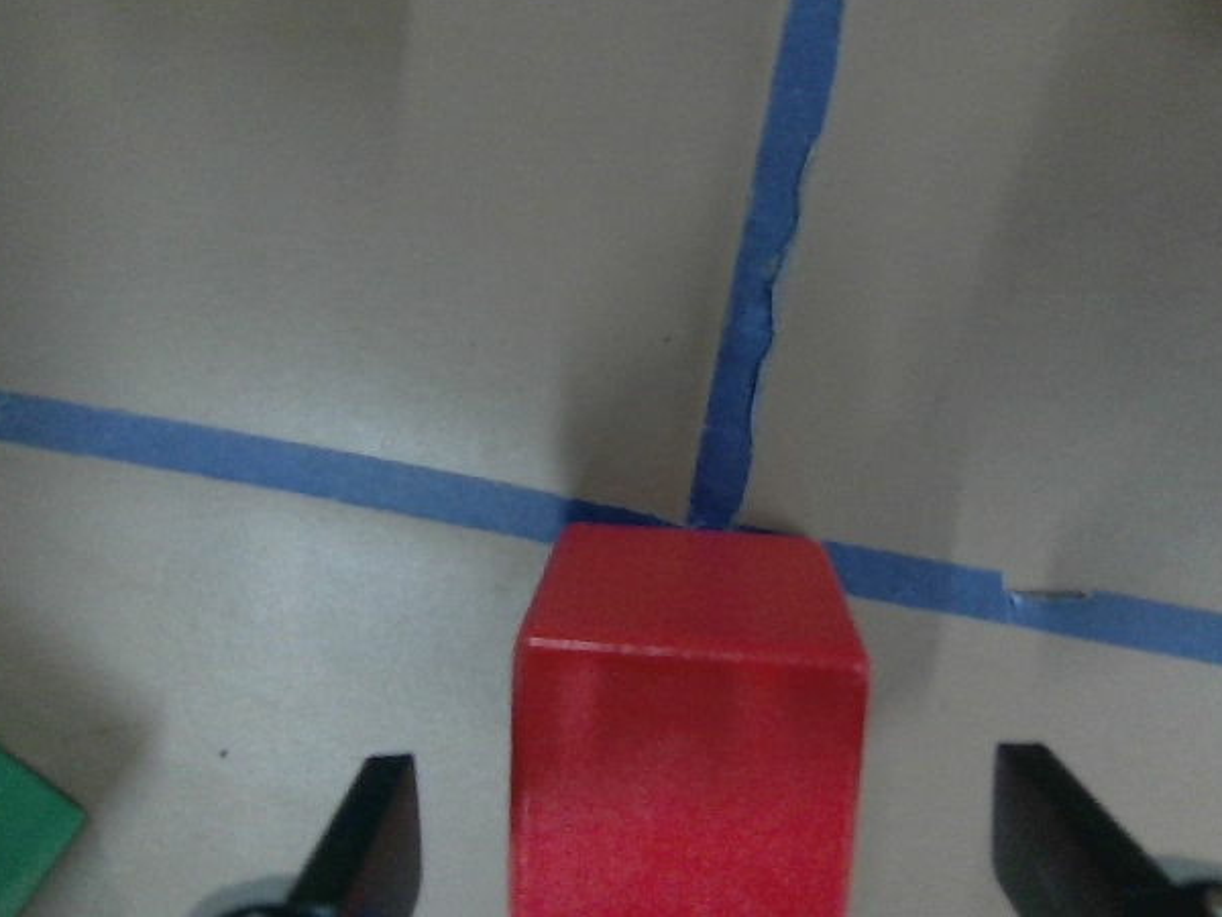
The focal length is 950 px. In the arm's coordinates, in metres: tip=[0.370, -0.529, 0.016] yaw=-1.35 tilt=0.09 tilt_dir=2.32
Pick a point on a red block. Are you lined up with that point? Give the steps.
Red block: pixel (691, 687)
Where the gripper would land: (699, 769)
Offset right in the picture: about 0.000 m
Offset up in the picture: about 0.027 m
Picture right, in the arm's axes = (cos(yaw), sin(yaw)) = (cos(-1.35), sin(-1.35)) = (0.219, -0.976)
Picture up, in the arm's axes = (-sin(yaw), cos(yaw)) = (0.976, 0.219)
Move = offset right * picture right + offset up * picture up = 0.000 * (0.219, -0.976) + 0.027 * (0.976, 0.219) = (0.026, 0.006) m
New position = tip + move = (0.370, -0.529) + (0.026, 0.006) = (0.396, -0.523) m
Length of the move = sqrt(0.026^2 + 0.006^2) = 0.027 m
Lined up (within 0.02 m)? 0.027 >= 0.02, so no
